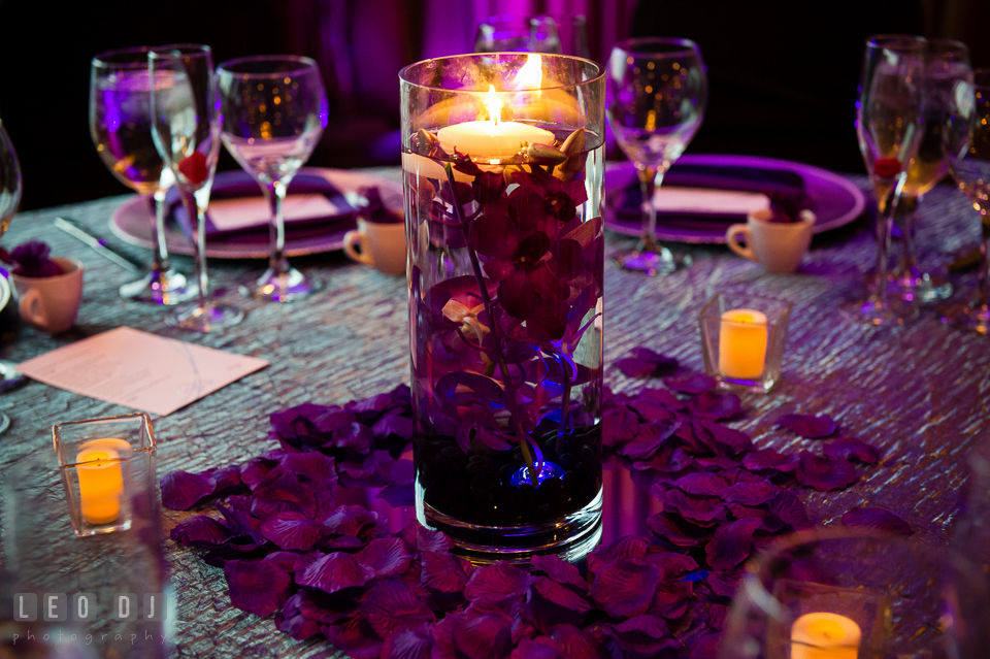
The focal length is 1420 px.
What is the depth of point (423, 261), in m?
0.93
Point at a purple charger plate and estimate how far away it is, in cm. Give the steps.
Location: (255, 243)
Edges: (119, 237), (401, 202)
Apparent size = √((401 - 119)² + (237 - 202)²) = 284 px
Physical size ≈ 30.9 cm
Depth = focal length · physical size / apparent size = 1420 · 30.9 / 284 = 154.5 cm
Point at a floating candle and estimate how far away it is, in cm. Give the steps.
Location: (491, 135)
Edges: (436, 136), (551, 132)
Apparent size = √((551 - 436)² + (136 - 132)²) = 115 px
Physical size ≈ 7.1 cm
Depth = focal length · physical size / apparent size = 1420 · 7.1 / 115 = 87.7 cm
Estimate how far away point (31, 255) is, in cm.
131.1
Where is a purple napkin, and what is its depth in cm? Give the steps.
Location: (715, 182)
Edges: (616, 206), (803, 179)
Apparent size = √((803 - 616)² + (206 - 179)²) = 189 px
Physical size ≈ 21.4 cm
Depth = focal length · physical size / apparent size = 1420 · 21.4 / 189 = 160.8 cm
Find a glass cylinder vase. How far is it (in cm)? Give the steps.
Location: (506, 300)
Edges: (498, 53), (510, 560)
Apparent size = √((510 - 498)² + (560 - 53)²) = 507 px
Physical size ≈ 32.8 cm
Depth = focal length · physical size / apparent size = 1420 · 32.8 / 507 = 91.9 cm
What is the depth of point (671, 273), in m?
1.46
